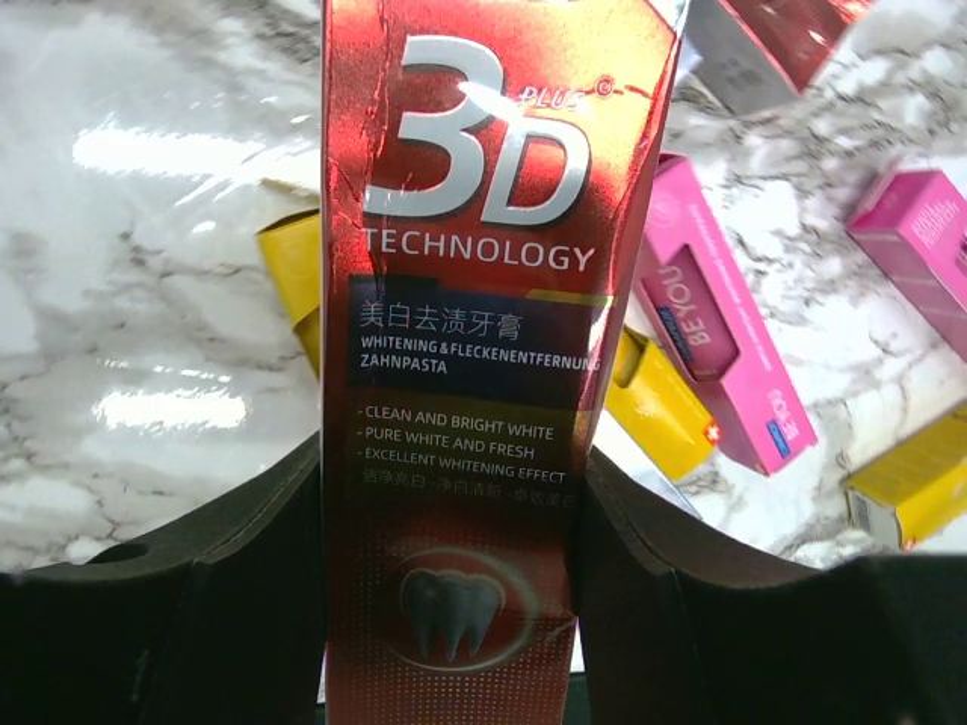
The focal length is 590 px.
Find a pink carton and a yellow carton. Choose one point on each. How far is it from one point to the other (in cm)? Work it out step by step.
Pink carton: pixel (692, 293), depth ≈ 26.4 cm
Yellow carton: pixel (908, 494), depth ≈ 32.3 cm
Offset in the image plane ≈ 17.4 cm
Depth offset = 32.3 − 26.4 = 5.9 cm
Straight-line distance = √(offset in the image plane² + depth offset²) = √(17.4² + 5.9²) = 18.4 cm
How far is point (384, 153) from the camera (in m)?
0.094
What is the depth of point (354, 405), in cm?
10.7
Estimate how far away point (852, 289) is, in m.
0.324
